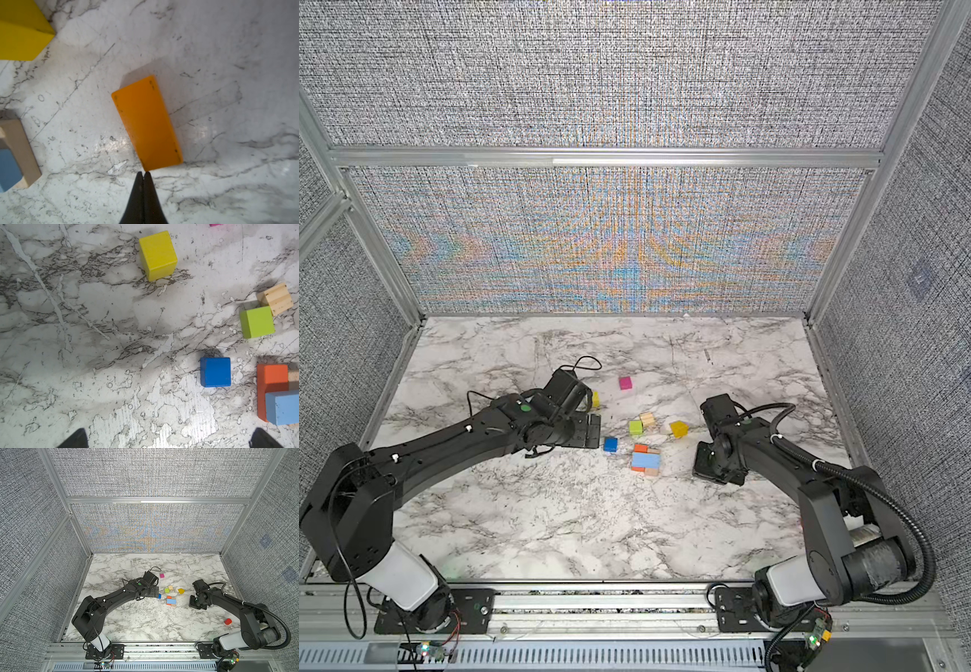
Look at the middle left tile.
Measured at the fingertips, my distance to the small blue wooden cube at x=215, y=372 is 4.1 inches.
